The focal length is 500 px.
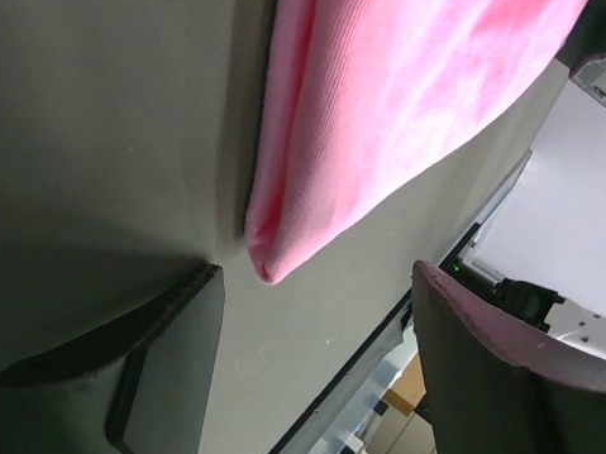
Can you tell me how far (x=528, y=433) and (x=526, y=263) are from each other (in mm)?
987

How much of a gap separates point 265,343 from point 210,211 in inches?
4.74

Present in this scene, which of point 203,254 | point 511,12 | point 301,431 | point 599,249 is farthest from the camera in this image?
point 599,249

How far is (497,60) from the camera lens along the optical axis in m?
0.187

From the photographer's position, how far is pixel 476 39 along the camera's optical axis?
0.560 feet

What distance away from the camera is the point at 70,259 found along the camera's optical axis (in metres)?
0.103

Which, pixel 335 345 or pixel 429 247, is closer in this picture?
pixel 335 345

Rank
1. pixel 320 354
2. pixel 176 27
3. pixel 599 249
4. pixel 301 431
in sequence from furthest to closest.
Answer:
pixel 599 249 > pixel 301 431 > pixel 320 354 > pixel 176 27

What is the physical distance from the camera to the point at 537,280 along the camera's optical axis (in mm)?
967

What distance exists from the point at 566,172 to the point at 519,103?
449 mm

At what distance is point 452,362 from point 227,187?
0.236ft

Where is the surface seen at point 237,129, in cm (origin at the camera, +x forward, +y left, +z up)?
(12.3, 1.6, 2.4)

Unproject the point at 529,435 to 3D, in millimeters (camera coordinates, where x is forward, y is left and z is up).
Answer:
(66, -30, -28)

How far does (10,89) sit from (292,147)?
0.210 feet

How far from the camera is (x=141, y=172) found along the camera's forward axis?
0.344 ft

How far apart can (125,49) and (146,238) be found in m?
0.049

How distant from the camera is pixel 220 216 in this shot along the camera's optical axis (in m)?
0.141

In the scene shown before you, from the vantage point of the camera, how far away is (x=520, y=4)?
0.177 meters

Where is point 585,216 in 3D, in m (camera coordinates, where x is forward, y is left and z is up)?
(0.831, -0.483, 0.017)

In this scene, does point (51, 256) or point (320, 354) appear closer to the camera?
point (51, 256)

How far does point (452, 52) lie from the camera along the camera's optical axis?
0.161m

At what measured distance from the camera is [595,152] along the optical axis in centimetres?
76.0
